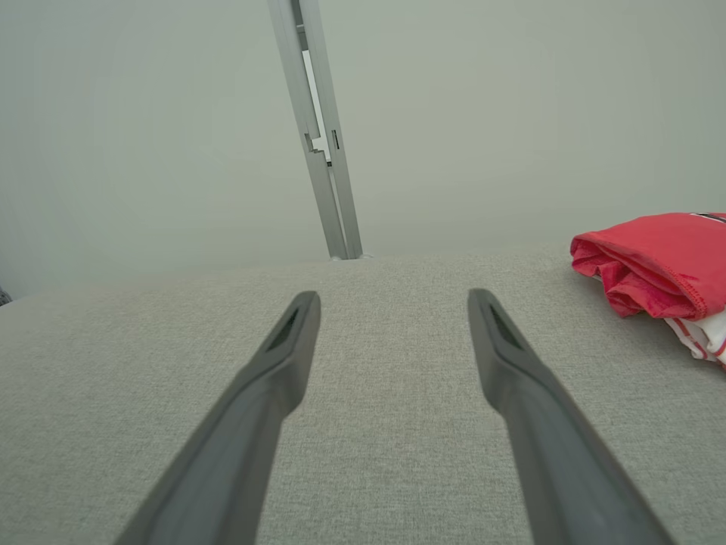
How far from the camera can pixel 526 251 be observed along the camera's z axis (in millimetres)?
443

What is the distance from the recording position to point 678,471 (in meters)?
0.190

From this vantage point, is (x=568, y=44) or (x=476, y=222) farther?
(x=476, y=222)

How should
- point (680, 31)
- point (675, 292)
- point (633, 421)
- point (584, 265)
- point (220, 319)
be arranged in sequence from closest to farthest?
point (633, 421), point (675, 292), point (584, 265), point (220, 319), point (680, 31)

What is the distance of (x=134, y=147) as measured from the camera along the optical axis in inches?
31.39

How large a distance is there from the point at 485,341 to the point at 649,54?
744 millimetres

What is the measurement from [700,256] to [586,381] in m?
0.134

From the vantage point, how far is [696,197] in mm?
651

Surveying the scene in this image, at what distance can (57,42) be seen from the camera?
717 mm

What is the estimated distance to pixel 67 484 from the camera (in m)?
0.255

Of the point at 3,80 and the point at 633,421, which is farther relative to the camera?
the point at 3,80

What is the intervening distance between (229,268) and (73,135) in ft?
1.399

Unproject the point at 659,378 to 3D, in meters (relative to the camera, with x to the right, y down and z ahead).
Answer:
(0.205, 0.073, 0.244)

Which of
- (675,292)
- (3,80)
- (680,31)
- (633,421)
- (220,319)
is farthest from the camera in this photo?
(3,80)

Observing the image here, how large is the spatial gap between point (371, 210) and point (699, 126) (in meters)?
0.602

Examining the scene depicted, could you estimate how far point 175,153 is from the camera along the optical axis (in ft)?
2.584

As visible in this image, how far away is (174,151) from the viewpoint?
2.581ft

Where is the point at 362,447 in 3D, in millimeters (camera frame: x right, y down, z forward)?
(0, 113, 239)

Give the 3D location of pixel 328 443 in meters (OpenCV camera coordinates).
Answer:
(-0.022, 0.113, 0.246)

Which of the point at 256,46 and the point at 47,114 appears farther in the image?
the point at 47,114

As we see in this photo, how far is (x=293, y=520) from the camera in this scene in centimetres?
21.0

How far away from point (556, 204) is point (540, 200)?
3.3 centimetres

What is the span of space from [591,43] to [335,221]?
55.1 centimetres
